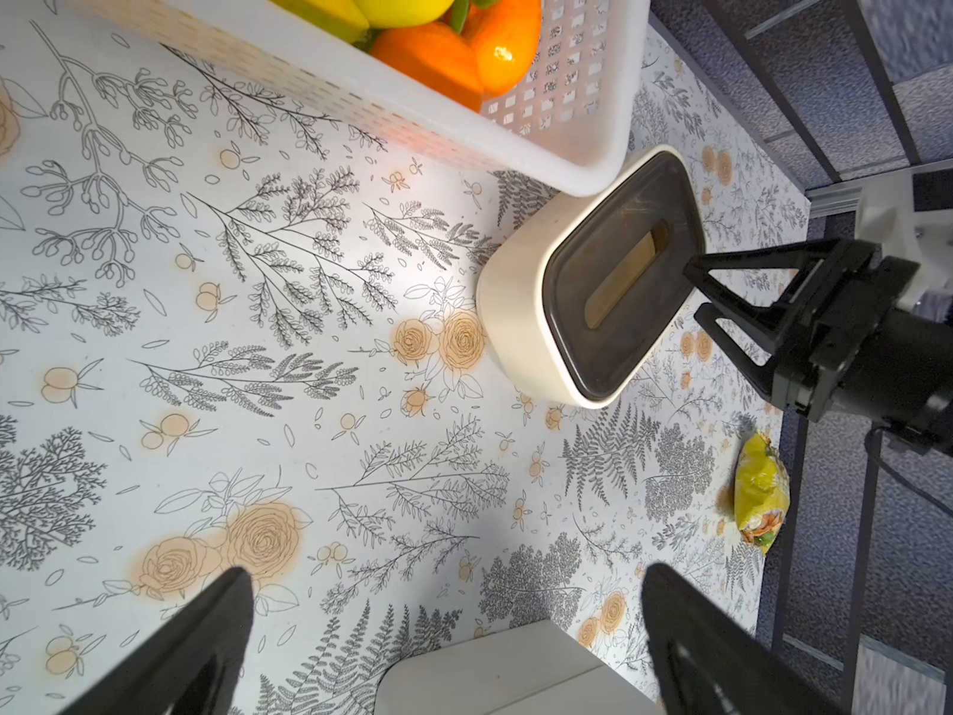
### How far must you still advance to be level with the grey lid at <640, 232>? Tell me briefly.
That'd be 23.8 cm.

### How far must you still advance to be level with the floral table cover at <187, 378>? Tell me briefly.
That'd be 11.3 cm.

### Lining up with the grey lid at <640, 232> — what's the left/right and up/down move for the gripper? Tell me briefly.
Translate 14.5 cm right and 3.0 cm up.

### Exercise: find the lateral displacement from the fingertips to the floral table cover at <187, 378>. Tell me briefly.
For the floral table cover at <187, 378>: 12.7 cm left.

